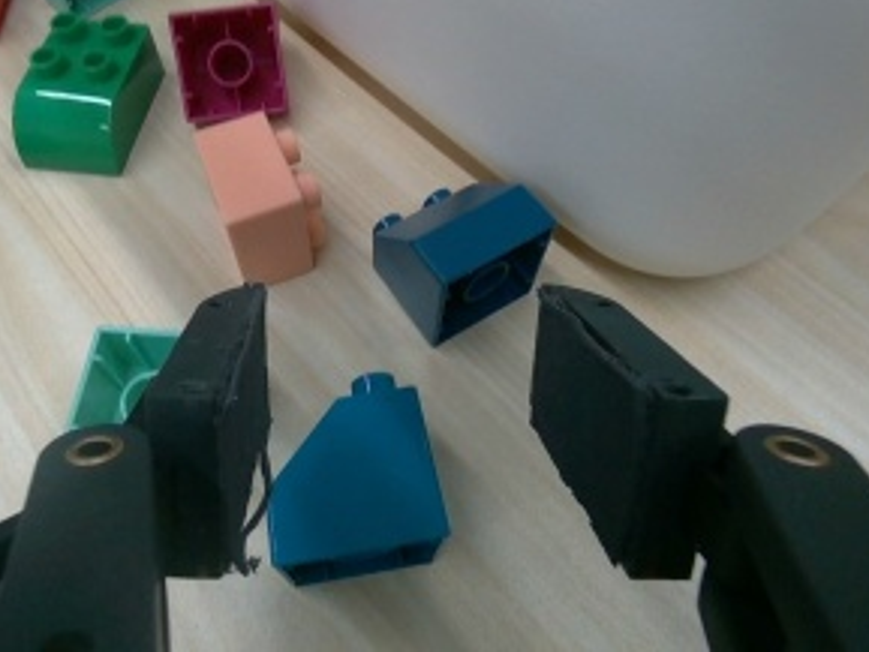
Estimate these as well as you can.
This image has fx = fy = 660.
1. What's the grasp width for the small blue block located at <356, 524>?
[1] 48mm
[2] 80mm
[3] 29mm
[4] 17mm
[3]
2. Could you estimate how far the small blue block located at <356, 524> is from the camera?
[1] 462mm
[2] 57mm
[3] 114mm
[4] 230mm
[3]
